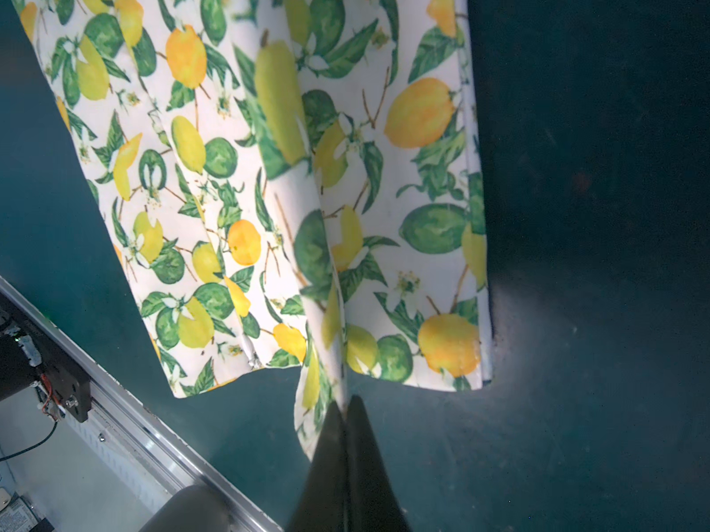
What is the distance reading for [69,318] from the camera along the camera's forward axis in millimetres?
281

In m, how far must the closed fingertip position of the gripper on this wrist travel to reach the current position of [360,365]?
0.040

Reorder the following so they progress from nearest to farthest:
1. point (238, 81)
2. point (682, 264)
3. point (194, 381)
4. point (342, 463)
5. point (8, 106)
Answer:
1. point (342, 463)
2. point (682, 264)
3. point (238, 81)
4. point (194, 381)
5. point (8, 106)

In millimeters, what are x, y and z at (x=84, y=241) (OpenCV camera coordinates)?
(-225, -19, 231)

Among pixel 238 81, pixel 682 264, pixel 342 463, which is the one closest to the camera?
pixel 342 463

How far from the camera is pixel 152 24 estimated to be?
0.129 metres

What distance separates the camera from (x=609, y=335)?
114 millimetres

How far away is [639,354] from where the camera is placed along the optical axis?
0.368ft

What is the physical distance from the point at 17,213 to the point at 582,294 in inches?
17.38

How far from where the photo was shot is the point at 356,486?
0.063 meters

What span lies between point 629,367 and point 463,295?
0.204ft

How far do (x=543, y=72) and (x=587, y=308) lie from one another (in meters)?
0.077

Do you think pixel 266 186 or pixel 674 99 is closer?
pixel 674 99

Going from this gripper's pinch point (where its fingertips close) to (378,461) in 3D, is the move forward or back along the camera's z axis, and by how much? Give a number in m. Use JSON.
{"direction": "back", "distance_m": 0.026}

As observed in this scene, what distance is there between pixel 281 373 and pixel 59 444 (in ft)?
1.532

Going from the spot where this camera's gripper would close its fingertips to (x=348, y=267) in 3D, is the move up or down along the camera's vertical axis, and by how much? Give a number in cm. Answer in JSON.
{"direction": "up", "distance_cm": 4.8}

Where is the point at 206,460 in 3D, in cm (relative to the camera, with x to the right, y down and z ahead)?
(-12.9, 15.6, 25.3)

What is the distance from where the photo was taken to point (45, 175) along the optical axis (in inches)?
8.92

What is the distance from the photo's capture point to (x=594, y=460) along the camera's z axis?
5.08 inches

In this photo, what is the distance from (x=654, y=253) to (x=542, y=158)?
0.044 m

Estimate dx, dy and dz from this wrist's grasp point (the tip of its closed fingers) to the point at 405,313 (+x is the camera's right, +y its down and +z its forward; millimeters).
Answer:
(22, -31, 27)

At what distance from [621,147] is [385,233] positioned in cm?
7.7

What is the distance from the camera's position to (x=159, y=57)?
0.133m

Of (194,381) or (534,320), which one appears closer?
(534,320)

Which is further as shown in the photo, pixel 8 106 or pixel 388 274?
pixel 8 106

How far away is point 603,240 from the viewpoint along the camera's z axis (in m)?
0.106

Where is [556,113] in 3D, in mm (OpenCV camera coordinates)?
(65, -46, 100)
